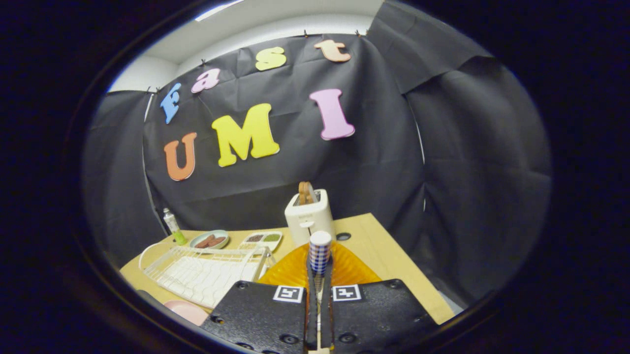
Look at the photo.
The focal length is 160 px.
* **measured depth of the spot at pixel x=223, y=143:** 27 inches.
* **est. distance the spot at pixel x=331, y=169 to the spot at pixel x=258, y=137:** 16 inches.
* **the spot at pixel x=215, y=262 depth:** 14 inches.
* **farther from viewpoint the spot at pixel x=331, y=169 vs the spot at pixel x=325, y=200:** The spot at pixel x=331, y=169.
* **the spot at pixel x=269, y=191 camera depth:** 29 inches.
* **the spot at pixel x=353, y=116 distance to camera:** 28 inches.
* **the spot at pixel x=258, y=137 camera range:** 28 inches.
